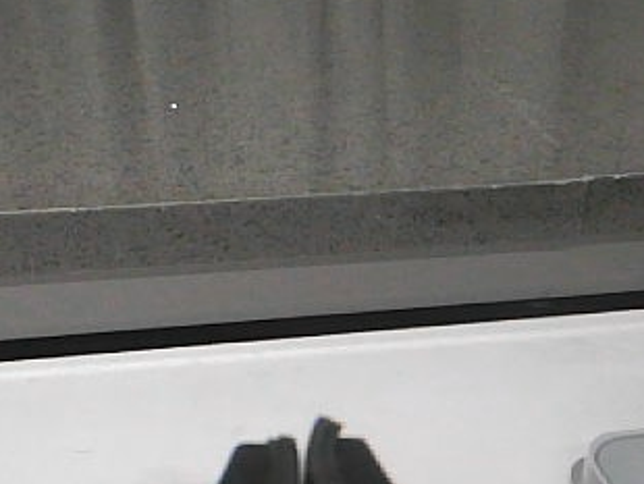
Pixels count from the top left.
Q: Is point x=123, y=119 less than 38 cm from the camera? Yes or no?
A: No.
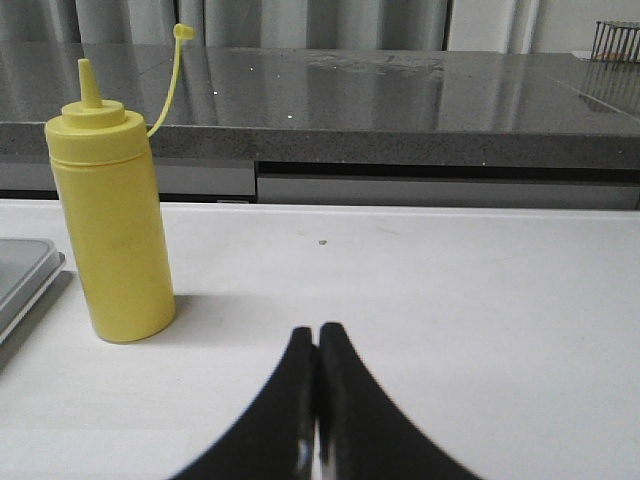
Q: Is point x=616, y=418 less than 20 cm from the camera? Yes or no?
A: No.
